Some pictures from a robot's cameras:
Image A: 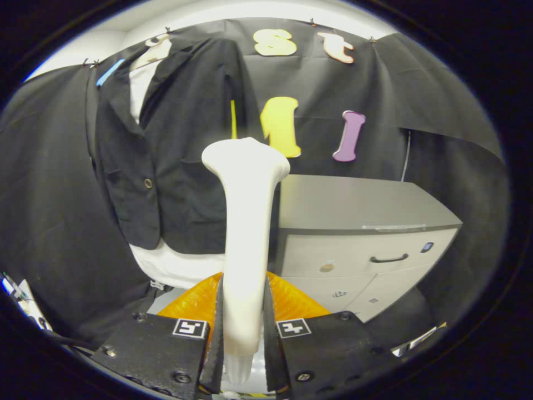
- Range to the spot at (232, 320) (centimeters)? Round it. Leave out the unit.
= 9
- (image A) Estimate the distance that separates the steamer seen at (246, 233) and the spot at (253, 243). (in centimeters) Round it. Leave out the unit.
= 1
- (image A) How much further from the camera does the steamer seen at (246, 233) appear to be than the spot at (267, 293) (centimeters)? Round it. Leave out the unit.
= 3
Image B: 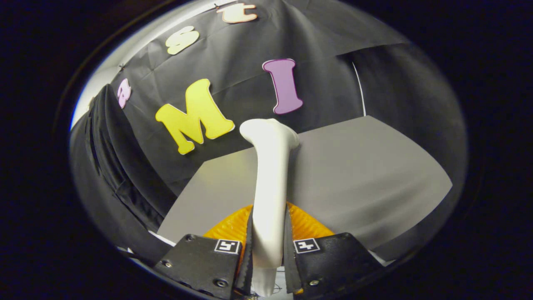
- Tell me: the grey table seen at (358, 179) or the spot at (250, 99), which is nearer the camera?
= grey table seen at (358, 179)
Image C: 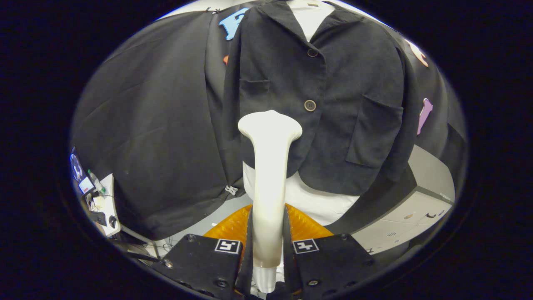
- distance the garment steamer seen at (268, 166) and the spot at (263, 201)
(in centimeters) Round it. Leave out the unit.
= 4
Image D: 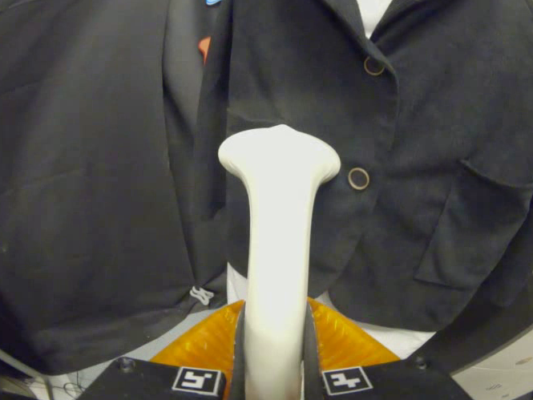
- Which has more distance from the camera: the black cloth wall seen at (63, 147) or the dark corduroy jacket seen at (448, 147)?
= black cloth wall
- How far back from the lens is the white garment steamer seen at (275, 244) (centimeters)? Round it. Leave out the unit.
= 13
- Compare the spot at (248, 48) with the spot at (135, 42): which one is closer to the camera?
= spot at (248, 48)
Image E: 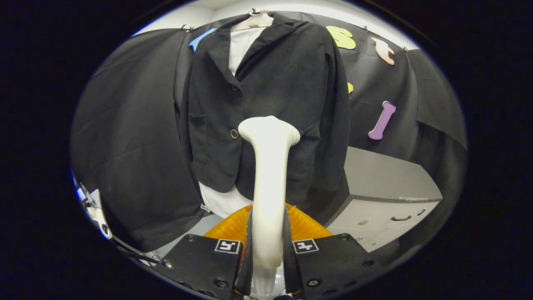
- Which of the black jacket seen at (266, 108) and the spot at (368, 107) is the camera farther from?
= spot at (368, 107)
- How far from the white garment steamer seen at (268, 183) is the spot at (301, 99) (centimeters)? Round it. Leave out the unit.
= 21
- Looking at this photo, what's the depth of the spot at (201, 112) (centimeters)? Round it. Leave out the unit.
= 31
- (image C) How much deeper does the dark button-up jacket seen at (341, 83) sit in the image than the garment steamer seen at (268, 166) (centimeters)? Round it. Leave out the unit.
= 4
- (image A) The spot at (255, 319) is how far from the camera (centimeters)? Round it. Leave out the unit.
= 9
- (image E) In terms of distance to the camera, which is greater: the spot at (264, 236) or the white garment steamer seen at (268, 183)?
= white garment steamer seen at (268, 183)
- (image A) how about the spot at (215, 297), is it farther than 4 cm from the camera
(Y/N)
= Y.
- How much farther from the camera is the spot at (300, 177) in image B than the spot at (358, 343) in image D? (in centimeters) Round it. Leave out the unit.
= 10
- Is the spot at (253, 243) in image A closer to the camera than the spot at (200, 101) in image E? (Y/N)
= Y.
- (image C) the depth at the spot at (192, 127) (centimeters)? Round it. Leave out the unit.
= 78
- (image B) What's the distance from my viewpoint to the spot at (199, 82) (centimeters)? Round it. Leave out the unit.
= 44
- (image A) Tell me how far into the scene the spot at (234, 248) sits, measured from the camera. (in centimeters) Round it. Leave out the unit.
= 12
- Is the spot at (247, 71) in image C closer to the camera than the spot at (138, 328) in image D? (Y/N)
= Y.
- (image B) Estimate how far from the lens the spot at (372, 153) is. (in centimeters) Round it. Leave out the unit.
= 17
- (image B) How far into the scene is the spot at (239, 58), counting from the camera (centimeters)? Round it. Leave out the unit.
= 40
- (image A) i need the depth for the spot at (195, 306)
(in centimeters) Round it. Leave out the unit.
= 8
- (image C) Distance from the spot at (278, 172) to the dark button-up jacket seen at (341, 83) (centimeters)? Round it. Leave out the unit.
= 19
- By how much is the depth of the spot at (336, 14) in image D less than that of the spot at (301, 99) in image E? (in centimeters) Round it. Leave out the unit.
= 8
